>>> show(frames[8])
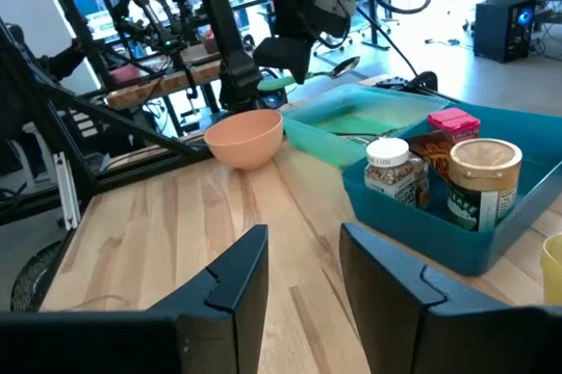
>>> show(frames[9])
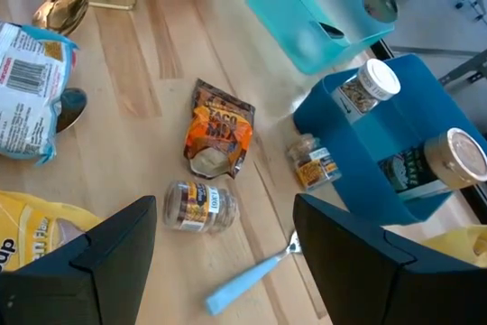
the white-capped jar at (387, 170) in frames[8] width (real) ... 5.1 cm
